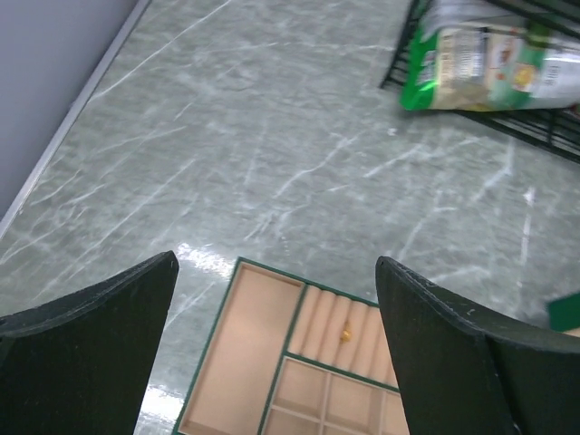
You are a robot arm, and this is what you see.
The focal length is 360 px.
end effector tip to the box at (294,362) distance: 8.3 in
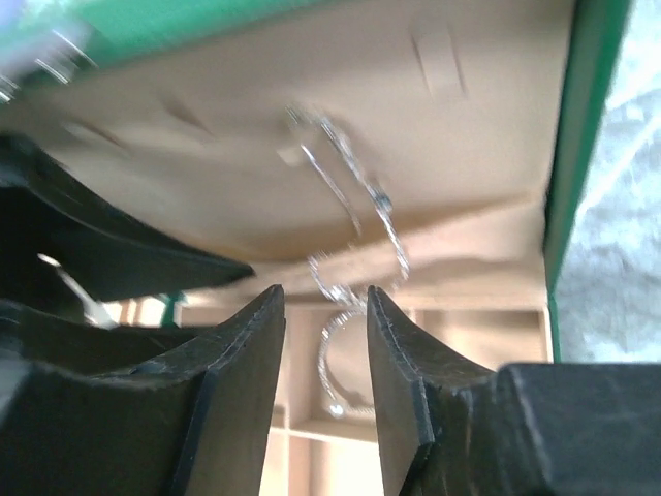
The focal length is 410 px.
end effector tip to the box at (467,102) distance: 3.2 in
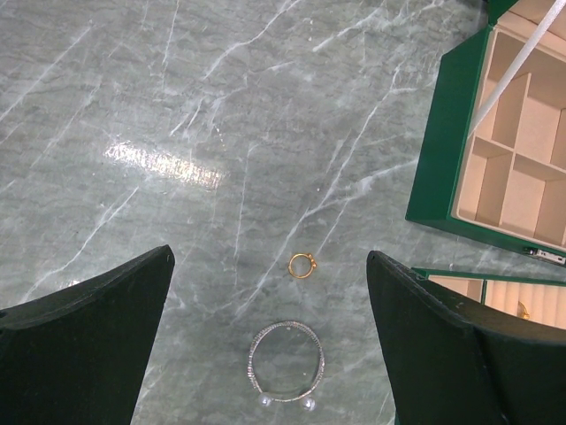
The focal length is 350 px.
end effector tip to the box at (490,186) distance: 11.4 in
